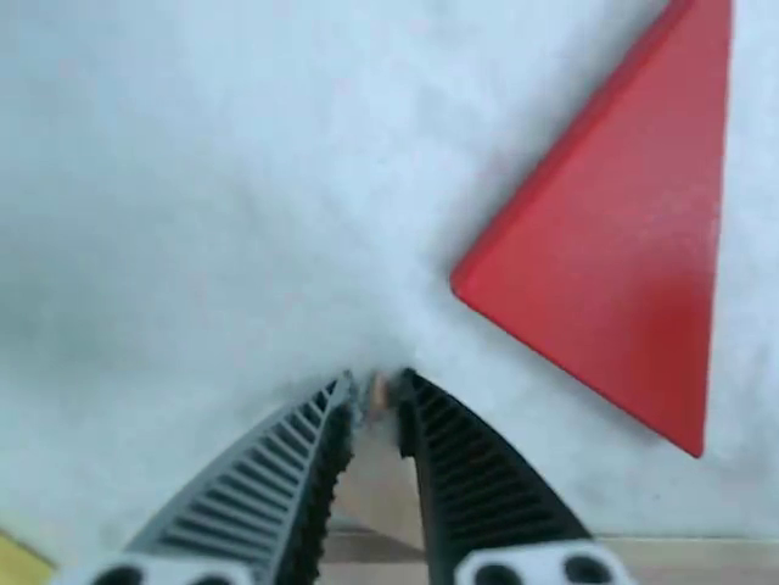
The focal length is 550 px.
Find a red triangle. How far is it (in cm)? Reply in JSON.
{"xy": [622, 244], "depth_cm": 10.4}
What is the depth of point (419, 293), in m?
0.115
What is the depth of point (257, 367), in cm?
12.2
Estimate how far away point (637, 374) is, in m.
0.114
